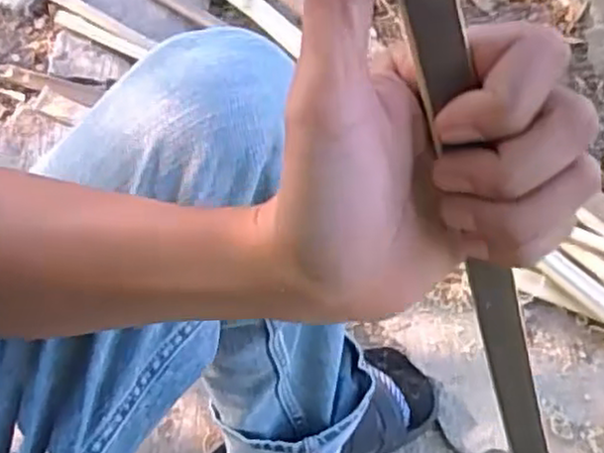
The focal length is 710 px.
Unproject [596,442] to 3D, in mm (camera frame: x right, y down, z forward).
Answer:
(323, 239, 801)

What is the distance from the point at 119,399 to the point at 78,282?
11.6cm

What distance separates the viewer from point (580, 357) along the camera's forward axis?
84.5 centimetres

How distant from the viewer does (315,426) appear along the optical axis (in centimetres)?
62.3

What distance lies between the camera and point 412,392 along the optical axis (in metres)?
0.784

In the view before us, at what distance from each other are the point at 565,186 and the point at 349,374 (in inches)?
17.82

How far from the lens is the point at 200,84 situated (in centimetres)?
36.7

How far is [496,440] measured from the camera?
0.789 m

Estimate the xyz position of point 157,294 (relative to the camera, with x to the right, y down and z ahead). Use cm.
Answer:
(-5.7, 2.7, 27.3)

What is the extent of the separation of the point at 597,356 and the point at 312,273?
721 mm

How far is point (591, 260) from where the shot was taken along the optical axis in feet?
2.817

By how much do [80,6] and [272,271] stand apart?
810 millimetres

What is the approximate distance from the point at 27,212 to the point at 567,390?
0.697 m

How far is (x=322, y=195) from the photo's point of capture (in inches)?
8.27

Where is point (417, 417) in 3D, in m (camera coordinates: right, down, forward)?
(0.124, 0.211, 0.785)

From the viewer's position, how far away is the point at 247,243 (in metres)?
0.243

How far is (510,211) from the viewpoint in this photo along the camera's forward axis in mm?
222
